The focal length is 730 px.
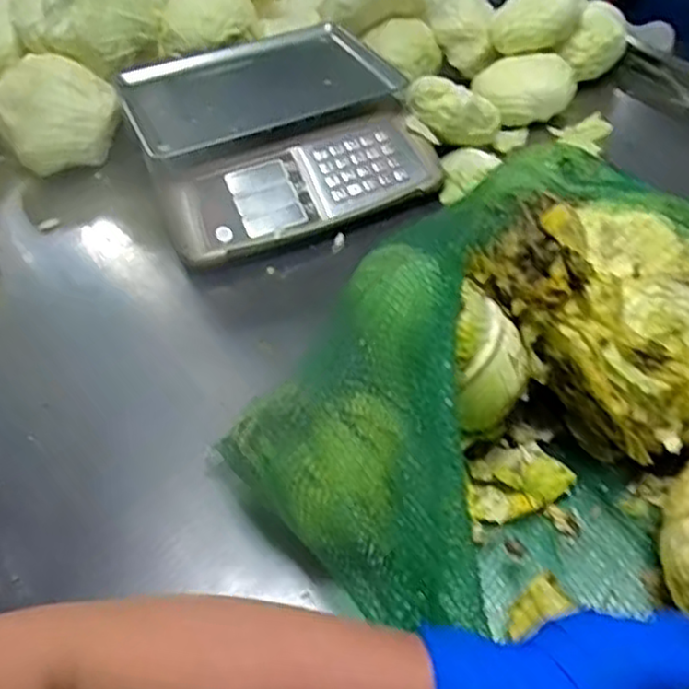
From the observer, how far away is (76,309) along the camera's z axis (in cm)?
87.4

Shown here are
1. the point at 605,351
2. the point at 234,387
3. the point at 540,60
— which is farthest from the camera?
the point at 540,60

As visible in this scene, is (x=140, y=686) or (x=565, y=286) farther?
(x=565, y=286)

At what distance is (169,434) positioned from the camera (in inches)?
30.06

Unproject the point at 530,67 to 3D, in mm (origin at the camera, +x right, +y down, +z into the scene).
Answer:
(263, -392, 1030)

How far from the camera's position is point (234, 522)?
63.5cm

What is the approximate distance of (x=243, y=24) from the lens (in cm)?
113.7

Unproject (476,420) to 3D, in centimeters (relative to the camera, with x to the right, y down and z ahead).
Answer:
(10.7, 6.1, 58.6)

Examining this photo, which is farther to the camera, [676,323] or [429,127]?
[429,127]

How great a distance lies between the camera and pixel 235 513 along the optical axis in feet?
2.092

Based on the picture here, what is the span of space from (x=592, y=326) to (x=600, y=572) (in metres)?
0.193

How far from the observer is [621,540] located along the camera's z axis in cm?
58.4

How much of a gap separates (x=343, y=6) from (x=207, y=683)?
3.356 ft

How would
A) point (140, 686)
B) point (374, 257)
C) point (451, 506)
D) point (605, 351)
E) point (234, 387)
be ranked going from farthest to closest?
point (234, 387) → point (374, 257) → point (605, 351) → point (451, 506) → point (140, 686)

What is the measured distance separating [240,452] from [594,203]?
35.7cm

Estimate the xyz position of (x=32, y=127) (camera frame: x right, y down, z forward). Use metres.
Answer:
(-0.448, -0.312, 1.044)

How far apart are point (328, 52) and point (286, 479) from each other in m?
0.798

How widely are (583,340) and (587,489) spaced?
0.461 ft

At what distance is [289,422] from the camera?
0.558m

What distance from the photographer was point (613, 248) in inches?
22.59

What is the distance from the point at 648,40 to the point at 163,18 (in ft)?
5.395

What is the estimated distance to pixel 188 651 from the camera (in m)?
0.329
